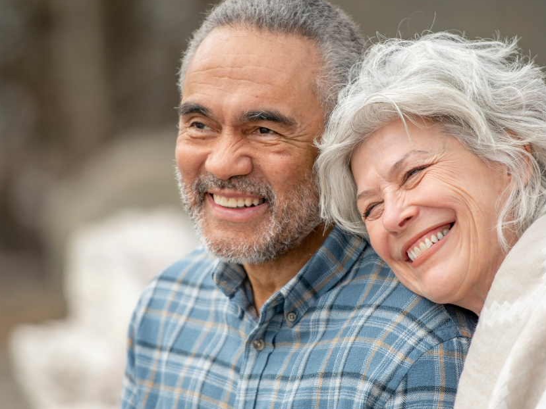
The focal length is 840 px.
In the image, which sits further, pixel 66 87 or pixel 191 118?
pixel 66 87

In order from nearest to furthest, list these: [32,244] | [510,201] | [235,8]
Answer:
1. [510,201]
2. [235,8]
3. [32,244]

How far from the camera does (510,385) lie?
50.3 inches

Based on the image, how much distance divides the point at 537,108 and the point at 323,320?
1.91 feet

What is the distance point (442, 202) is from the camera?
4.99ft

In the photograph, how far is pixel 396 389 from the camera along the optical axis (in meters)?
1.53

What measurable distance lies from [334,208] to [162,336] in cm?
55

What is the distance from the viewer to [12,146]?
34.1 ft

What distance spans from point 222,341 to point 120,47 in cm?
866

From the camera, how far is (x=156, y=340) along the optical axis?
6.50ft

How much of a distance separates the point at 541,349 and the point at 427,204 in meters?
0.36

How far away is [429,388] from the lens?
1.53 metres

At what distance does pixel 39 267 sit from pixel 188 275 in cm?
891

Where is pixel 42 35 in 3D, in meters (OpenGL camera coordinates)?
(-2.73, 1.99, -10.08)

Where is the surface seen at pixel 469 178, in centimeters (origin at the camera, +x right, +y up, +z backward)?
(36, 5, -154)

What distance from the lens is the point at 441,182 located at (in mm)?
1535

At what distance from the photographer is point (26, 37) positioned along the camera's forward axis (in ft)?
33.0

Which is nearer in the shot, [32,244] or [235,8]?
[235,8]

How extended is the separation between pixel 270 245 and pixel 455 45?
54 centimetres

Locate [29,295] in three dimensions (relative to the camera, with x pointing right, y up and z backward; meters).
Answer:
(-2.62, -0.98, -9.04)

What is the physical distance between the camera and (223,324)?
1.89 metres

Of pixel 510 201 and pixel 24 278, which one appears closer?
pixel 510 201

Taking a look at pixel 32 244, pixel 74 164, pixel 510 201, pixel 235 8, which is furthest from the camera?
pixel 32 244
